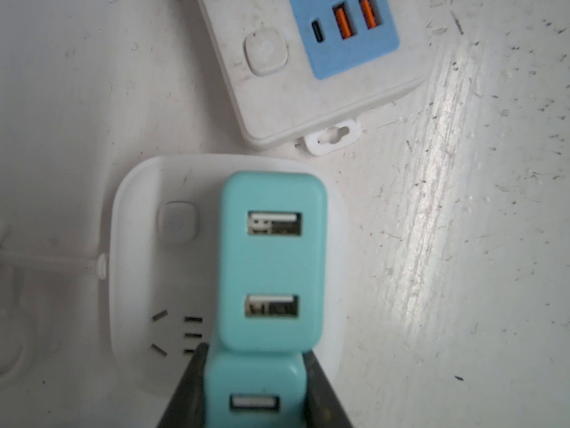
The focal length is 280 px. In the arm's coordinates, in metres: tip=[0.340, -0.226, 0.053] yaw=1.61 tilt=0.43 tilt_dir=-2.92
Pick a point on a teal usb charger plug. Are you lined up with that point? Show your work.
Teal usb charger plug: at (269, 323)
Where the gripper would land: (249, 357)
Error right in the picture ≈ 0.007 m
Error up in the picture ≈ 0.024 m
Picture right, in the arm's axes = (cos(yaw), sin(yaw)) = (cos(1.61), sin(1.61)) = (-0.039, 0.999)
Picture up, in the arm's axes = (-sin(yaw), cos(yaw)) = (-0.999, -0.039)
Move = error right × picture right + error up × picture up = 0.007 × (-0.039, 0.999) + 0.024 × (-0.999, -0.039) = (-0.024, 0.006) m
Goal = tip + move = (0.340, -0.226) + (-0.024, 0.006) = (0.316, -0.220) m
Distance to move = √((-0.024)² + 0.006²) = 0.025 m
Lined up (within 0.02 m)? 0.025 ≥ 0.02, so no
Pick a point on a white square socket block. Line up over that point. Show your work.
White square socket block: at (288, 105)
Where the gripper would land: (249, 357)
Error right in the picture ≈ 0.014 m
Error up in the picture ≈ 0.082 m
Picture right, in the arm's axes = (cos(yaw), sin(yaw)) = (cos(1.61), sin(1.61)) = (-0.039, 0.999)
Picture up, in the arm's axes = (-sin(yaw), cos(yaw)) = (-0.999, -0.039)
Move = error right × picture right + error up × picture up = 0.014 × (-0.039, 0.999) + 0.082 × (-0.999, -0.039) = (-0.082, 0.011) m
Goal = tip + move = (0.340, -0.226) + (-0.082, 0.011) = (0.258, -0.215) m
Distance to move = √((-0.082)² + 0.011²) = 0.083 m
Lined up before the move (within 0.02 m)? 0.083 ≥ 0.02, so no
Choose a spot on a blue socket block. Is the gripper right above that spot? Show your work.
Blue socket block: at (336, 53)
Where the gripper would land: (249, 357)
Error right in the picture ≈ 0.032 m
Error up in the picture ≈ 0.100 m
Picture right, in the arm's axes = (cos(yaw), sin(yaw)) = (cos(1.61), sin(1.61)) = (-0.039, 0.999)
Picture up, in the arm's axes = (-sin(yaw), cos(yaw)) = (-0.999, -0.039)
Move = error right × picture right + error up × picture up = 0.032 × (-0.039, 0.999) + 0.100 × (-0.999, -0.039) = (-0.101, 0.028) m
Goal = tip + move = (0.340, -0.226) + (-0.101, 0.028) = (0.239, -0.198) m
Distance to move = √((-0.101)² + 0.028²) = 0.105 m
Lined up (within 0.02 m)? 0.105 ≥ 0.02, so no
